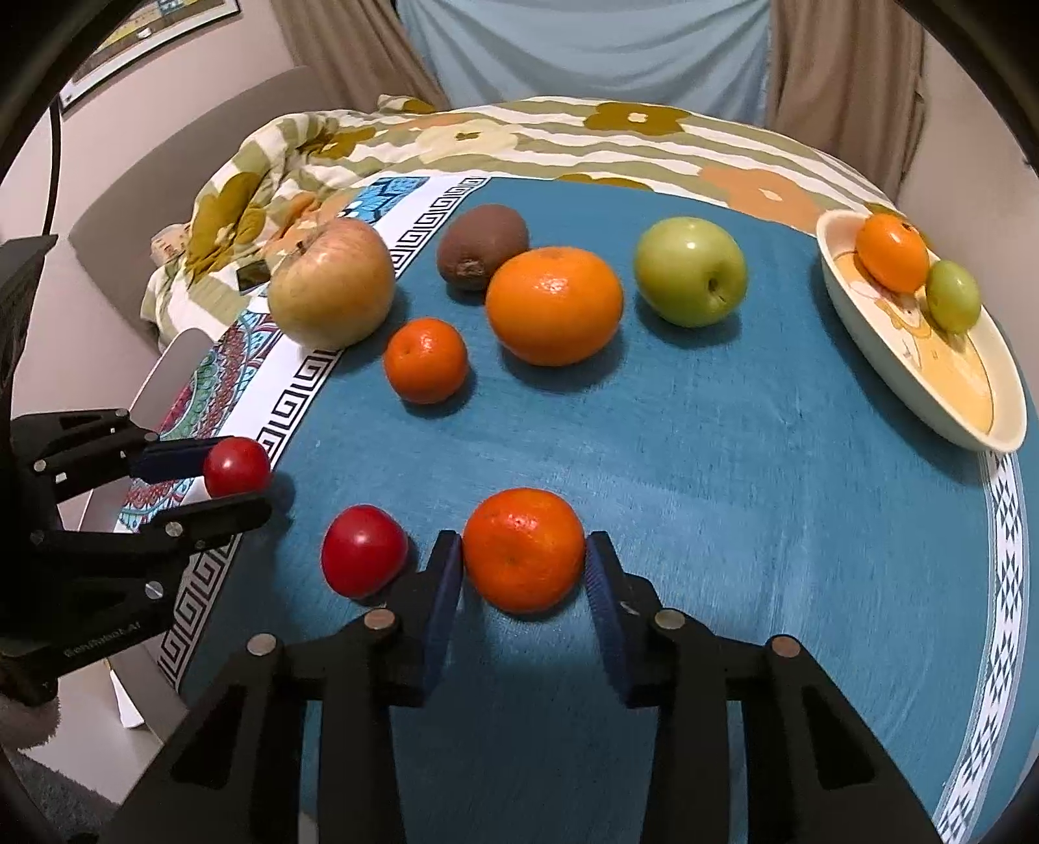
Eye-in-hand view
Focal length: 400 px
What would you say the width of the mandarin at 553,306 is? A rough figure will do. 6 cm
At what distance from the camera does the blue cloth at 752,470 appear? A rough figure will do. 14 cm
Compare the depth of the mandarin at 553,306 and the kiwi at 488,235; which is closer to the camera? the mandarin
